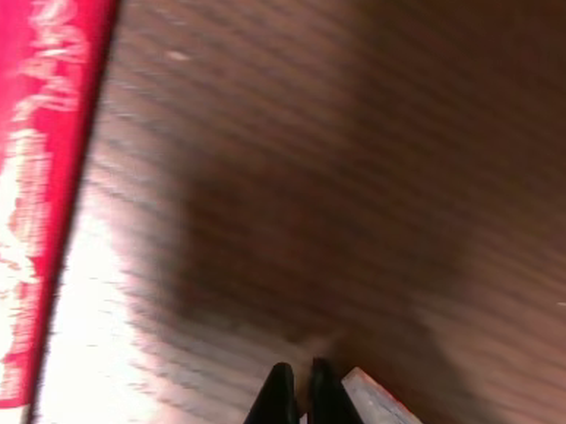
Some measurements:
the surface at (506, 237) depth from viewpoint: 0.110 m
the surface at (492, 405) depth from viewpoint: 0.121 m
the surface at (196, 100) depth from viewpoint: 0.094 m
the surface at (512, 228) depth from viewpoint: 0.110 m
